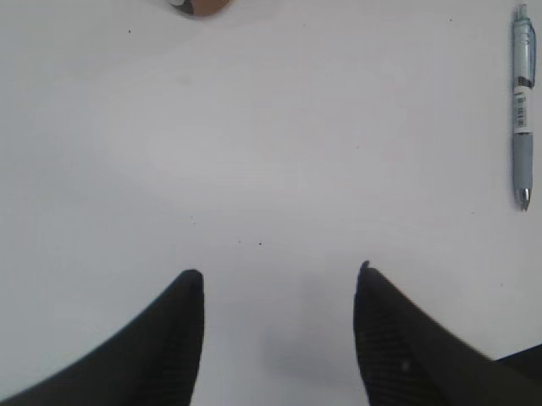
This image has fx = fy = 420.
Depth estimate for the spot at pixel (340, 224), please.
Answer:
Approx. 30.2 cm
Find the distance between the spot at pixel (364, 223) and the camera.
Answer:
Approx. 30.3 cm
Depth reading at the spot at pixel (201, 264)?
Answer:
Approx. 29.9 cm
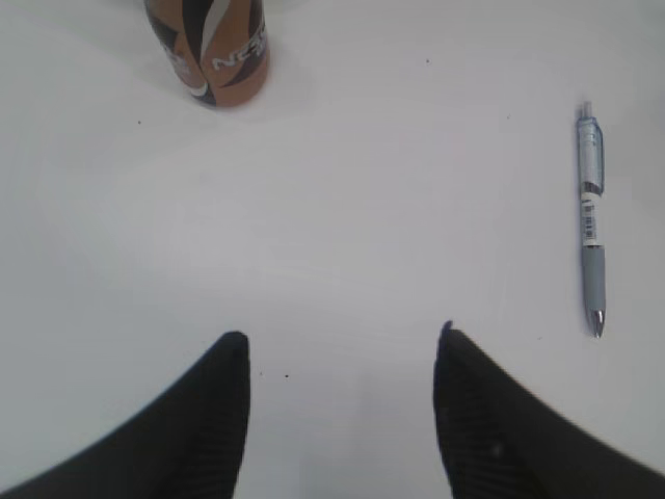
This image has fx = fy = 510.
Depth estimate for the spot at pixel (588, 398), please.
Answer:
Approx. 31.4 cm
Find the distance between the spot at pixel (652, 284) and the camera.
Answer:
Approx. 32.7 cm
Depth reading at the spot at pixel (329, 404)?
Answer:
Approx. 30.2 cm
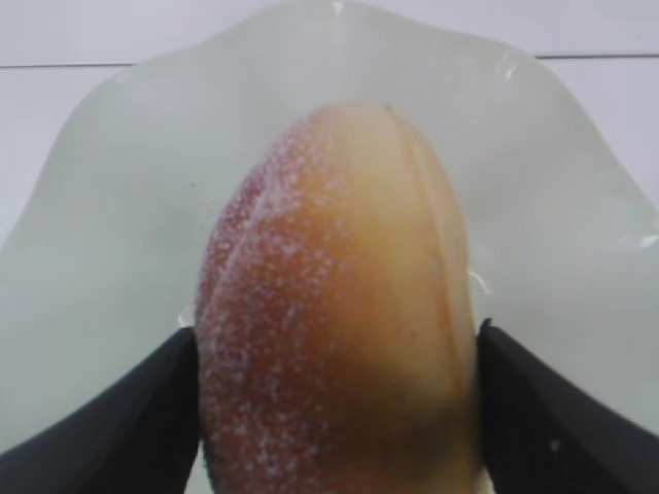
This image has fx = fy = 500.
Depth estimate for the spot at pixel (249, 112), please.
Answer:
Approx. 18.5 cm
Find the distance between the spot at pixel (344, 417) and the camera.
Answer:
Approx. 9.4 cm
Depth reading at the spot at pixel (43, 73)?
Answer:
Approx. 21.3 cm
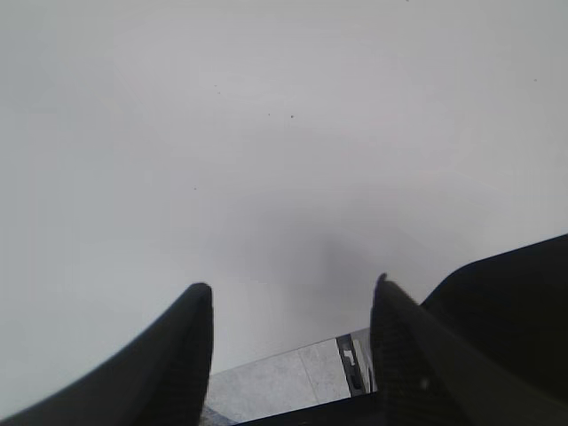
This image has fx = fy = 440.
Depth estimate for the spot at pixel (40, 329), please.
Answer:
Approx. 31.1 cm
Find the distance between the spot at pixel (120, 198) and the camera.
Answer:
Approx. 29.5 cm
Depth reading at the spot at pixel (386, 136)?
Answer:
Approx. 28.7 cm
